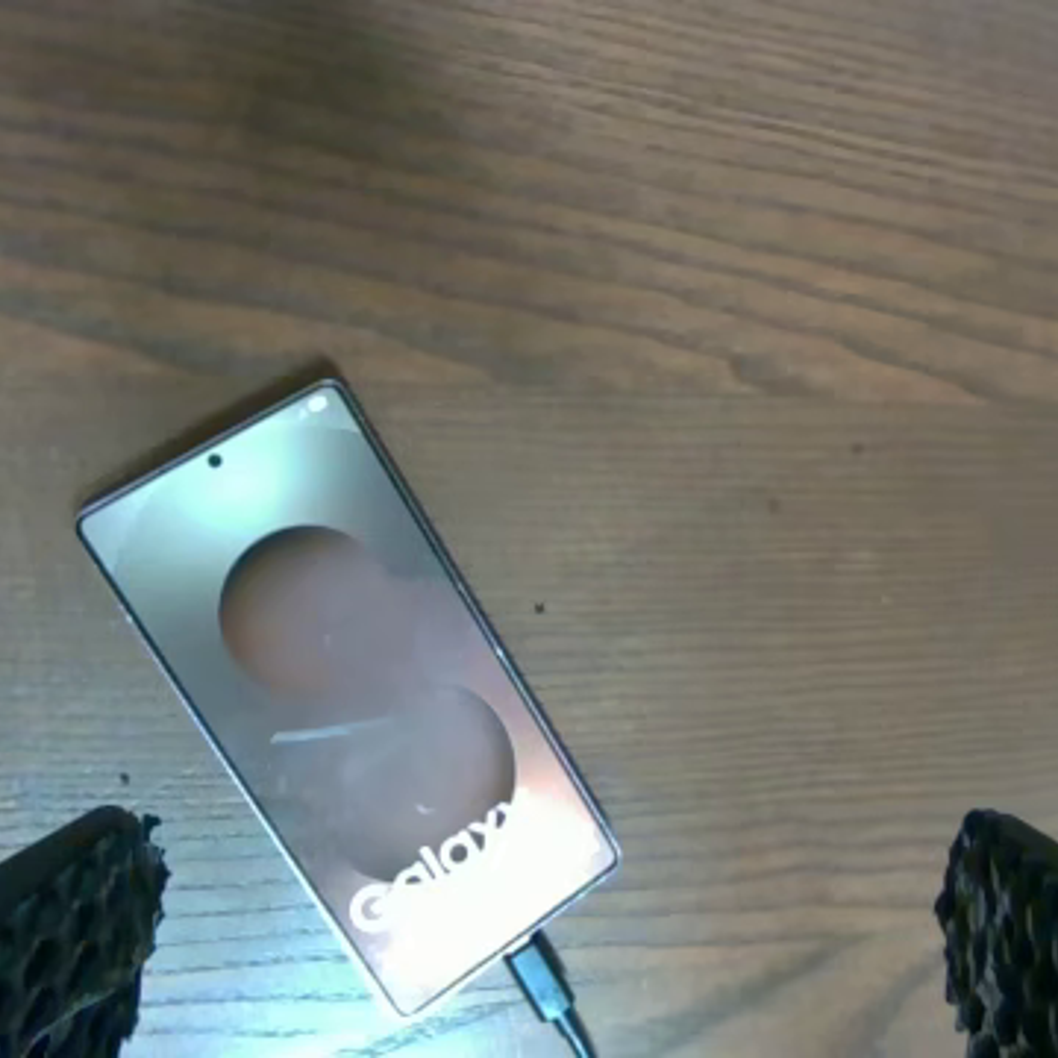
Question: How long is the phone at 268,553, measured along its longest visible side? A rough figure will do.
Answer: 16 centimeters

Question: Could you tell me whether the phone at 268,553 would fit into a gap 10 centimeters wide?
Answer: yes

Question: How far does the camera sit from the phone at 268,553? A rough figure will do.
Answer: 26 centimeters

